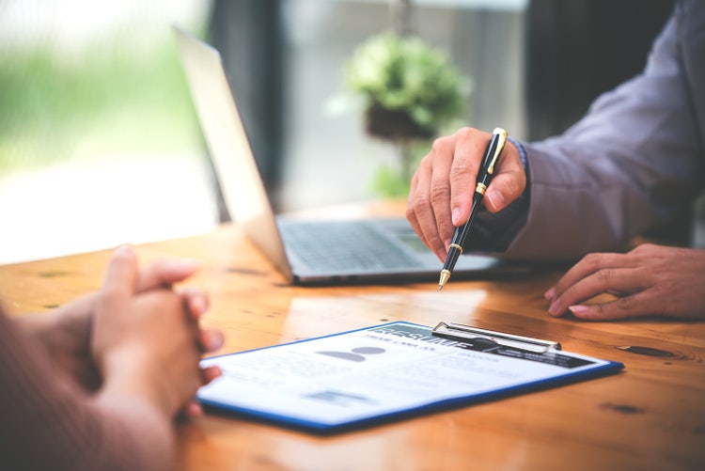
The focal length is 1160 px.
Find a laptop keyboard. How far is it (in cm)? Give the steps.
Location: (344, 247)
Edges: (283, 236), (420, 263)
Apparent size = √((420 - 283)² + (263 - 236)²) = 140 px
Real size ≈ 12.0 cm
Distance = focal length · real size / apparent size = 1160 · 12.0 / 140 = 99.4 cm
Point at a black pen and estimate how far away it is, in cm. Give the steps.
Location: (477, 199)
Edges: (440, 290), (502, 130)
Apparent size = √((502 - 440)² + (290 - 130)²) = 172 px
Real size ≈ 12.2 cm
Distance = focal length · real size / apparent size = 1160 · 12.2 / 172 = 82.3 cm
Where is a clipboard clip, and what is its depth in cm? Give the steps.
Location: (493, 337)
Edges: (433, 327), (559, 348)
Apparent size = √((559 - 433)² + (348 - 327)²) = 128 px
Real size ≈ 7.9 cm
Distance = focal length · real size / apparent size = 1160 · 7.9 / 128 = 71.6 cm
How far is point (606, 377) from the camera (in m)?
0.673
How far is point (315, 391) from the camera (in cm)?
61.5
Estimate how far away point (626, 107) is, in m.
1.119
